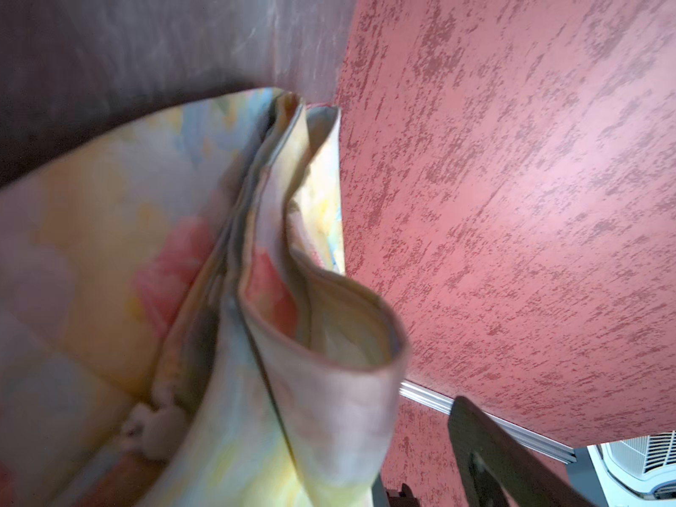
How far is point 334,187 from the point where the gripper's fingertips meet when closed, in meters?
0.123

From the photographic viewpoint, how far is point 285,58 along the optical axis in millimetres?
174

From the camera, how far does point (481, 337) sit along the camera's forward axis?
68.9 cm

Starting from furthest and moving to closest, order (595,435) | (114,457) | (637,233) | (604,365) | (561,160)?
1. (595,435)
2. (604,365)
3. (637,233)
4. (561,160)
5. (114,457)

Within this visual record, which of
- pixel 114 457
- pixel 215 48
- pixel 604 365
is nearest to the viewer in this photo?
pixel 114 457

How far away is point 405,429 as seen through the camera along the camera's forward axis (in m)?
0.850

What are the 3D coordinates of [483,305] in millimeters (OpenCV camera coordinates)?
(296, 101, 624)

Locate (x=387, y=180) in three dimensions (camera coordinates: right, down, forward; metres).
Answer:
(0.081, -0.117, 0.494)

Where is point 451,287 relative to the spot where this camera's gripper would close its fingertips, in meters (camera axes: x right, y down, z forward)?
(0.238, 0.015, 0.518)

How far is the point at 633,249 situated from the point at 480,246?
199 millimetres

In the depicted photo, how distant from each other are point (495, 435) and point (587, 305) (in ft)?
2.064

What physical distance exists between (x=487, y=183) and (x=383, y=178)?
0.509 feet

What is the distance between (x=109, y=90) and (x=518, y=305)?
68.4cm

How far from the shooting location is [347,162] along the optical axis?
489mm

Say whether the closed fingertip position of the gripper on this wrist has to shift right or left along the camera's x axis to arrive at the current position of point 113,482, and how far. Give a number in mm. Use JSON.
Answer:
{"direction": "left", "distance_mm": 44}

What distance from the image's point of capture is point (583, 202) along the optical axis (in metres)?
0.449

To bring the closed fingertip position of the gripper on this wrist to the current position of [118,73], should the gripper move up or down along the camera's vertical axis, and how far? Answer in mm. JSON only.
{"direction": "up", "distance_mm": 93}

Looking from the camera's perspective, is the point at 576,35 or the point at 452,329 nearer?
the point at 576,35

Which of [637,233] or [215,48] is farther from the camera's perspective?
[637,233]

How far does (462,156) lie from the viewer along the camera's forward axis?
1.456 ft

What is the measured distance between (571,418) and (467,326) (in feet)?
1.371

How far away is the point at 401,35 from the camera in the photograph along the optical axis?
0.369 m

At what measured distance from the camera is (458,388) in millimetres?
860

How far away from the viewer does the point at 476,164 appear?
1.466 feet

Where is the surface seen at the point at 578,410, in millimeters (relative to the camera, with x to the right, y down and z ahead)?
(591, 365, 778)

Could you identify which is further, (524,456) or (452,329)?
(452,329)

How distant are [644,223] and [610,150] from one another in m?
0.128
